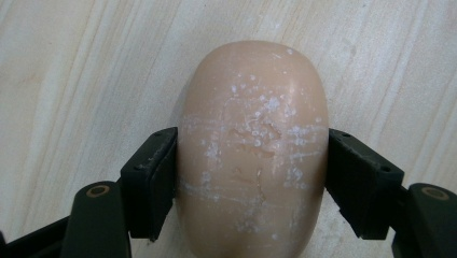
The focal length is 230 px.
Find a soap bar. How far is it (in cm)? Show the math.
Position in the image: (252, 132)
Opposite edges: (178, 148), (326, 151)
Size in the image = sqrt((326 - 178)**2 + (151 - 148)**2) = 148 px
Real size ~ 5.1 cm
Distance from the camera = focal length * real size / size in the image = 230 * 5.1 / 148 = 7.9 cm
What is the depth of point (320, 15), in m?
0.107
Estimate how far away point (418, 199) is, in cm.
6.0
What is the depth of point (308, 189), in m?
0.076
